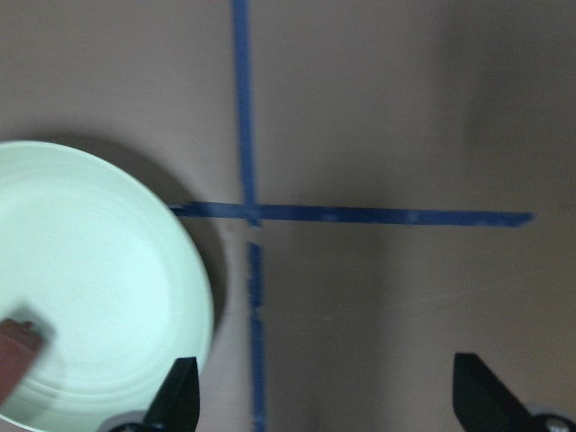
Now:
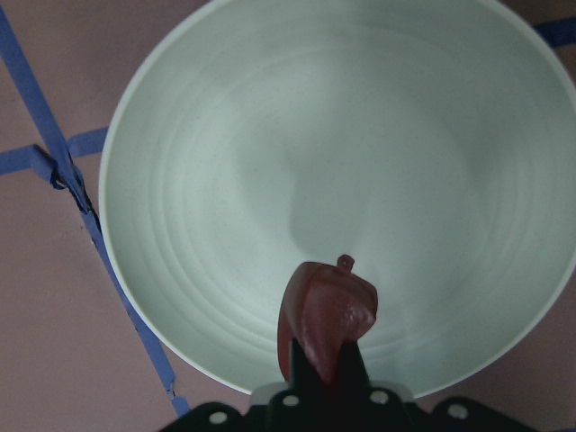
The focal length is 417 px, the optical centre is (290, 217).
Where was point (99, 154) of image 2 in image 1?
out of view
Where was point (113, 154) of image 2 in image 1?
out of view
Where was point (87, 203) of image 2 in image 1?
out of view
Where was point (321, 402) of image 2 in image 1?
on the gripper
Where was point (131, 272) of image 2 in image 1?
out of view
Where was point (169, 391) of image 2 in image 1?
out of view
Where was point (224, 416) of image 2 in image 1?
on the gripper
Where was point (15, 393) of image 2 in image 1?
out of view
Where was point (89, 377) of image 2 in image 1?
out of view
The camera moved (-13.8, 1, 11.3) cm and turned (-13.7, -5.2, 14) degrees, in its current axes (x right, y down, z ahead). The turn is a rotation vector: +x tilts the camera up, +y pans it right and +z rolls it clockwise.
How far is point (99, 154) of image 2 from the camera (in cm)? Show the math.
Match in image 1: out of view, so can't triangulate
Depth ≈ 18.8 cm
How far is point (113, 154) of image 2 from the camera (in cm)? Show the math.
Match in image 1: out of view, so can't triangulate
Depth ≈ 15.9 cm
